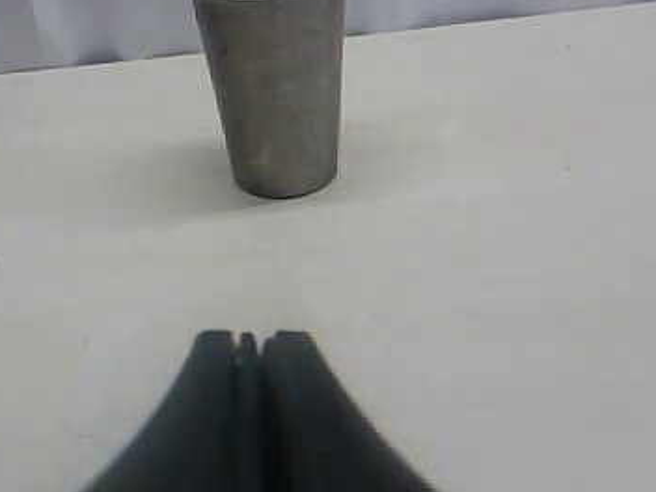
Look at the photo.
(1) What depth does the camera see pixel (200, 140) at?
Solution: Around 57 cm.
(2) What depth does the camera see the grey metal cup at (267, 66) at?
Solution: Around 45 cm.
(3) What depth does the camera see pixel (136, 177) at?
Solution: Around 54 cm.
(4) What depth does the camera see pixel (189, 19) at?
Solution: Around 66 cm.
(5) What depth does the camera see pixel (589, 304) at?
Solution: Around 42 cm.
(6) What depth does the camera see pixel (362, 21) at?
Solution: Around 68 cm.
(7) Range to pixel (151, 32)?
Solution: Around 67 cm.
(8) The grey metal cup at (267, 66) to pixel (362, 21), how far?
Solution: Around 26 cm.
